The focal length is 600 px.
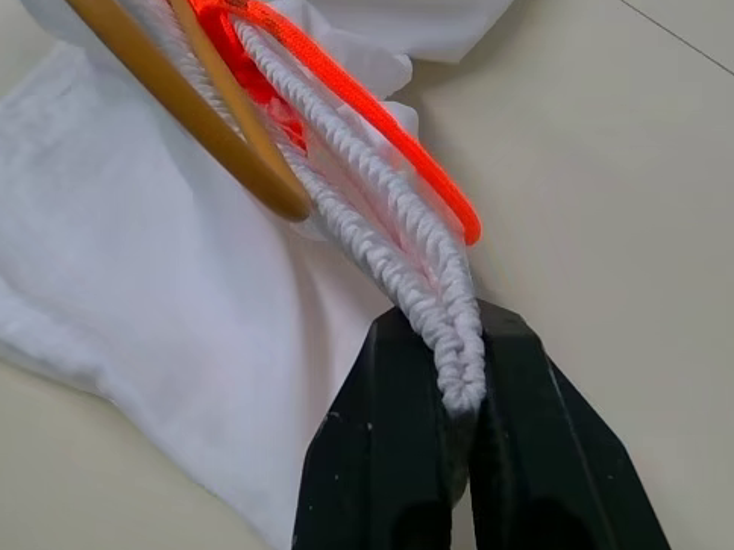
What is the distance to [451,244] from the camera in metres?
0.078

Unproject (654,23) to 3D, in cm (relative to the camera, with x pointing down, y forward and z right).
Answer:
(-12.1, 28.1, 13.8)

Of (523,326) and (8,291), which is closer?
(523,326)

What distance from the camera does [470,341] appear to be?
7.0 centimetres

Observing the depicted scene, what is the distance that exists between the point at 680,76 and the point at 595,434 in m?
0.252

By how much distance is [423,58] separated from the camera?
0.249 meters

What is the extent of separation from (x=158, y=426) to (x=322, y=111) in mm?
125

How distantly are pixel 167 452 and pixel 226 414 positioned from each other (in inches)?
0.81

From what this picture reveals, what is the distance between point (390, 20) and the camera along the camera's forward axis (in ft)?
0.772

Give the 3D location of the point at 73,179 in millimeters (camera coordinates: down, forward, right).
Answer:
(-36, 228, -111)

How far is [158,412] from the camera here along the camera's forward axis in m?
0.183

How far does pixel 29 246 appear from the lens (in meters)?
0.223

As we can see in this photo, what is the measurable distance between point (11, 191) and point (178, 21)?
0.170 meters

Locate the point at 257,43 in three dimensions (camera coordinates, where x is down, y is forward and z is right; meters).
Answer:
(-0.042, 0.107, -0.020)

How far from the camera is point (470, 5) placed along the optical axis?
24.0 cm

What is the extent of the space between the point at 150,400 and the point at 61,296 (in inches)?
2.21

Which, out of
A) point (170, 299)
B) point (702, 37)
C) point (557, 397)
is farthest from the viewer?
point (702, 37)

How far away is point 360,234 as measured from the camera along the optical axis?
8.1 centimetres

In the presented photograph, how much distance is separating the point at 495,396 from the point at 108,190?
19.2cm

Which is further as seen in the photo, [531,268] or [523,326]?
[531,268]

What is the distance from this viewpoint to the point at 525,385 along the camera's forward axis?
2.58 inches

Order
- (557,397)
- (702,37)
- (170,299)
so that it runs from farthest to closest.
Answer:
(702,37) > (170,299) > (557,397)
